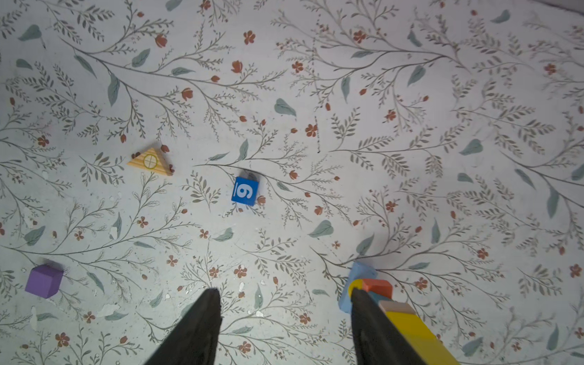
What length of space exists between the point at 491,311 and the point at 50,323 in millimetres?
598

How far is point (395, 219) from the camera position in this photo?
32.3 centimetres

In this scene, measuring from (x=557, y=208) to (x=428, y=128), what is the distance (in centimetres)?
20.3

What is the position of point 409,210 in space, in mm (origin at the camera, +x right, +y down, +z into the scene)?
(159, 35, 323)

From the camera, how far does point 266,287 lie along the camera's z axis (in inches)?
12.72

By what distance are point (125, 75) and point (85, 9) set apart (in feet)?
0.32

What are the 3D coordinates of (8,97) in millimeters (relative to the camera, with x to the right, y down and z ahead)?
(-380, -107, 297)

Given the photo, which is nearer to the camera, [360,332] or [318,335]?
[360,332]

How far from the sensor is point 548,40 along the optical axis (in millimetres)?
314

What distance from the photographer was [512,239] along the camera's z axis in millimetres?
329

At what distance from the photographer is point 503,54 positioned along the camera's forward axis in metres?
0.31

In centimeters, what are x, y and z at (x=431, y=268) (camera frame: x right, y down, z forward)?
(18.9, 10.9, 32.8)

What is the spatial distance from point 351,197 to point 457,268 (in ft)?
0.56

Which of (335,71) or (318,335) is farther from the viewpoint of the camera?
(318,335)

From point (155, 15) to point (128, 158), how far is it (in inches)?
7.19

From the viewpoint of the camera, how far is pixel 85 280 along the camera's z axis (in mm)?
315

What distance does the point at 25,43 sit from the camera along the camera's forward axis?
293 mm

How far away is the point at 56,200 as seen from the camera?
1.008 ft

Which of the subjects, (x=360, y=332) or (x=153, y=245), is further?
(x=153, y=245)

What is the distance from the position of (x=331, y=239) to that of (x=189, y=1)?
35.4cm

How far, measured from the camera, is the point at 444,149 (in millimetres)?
319
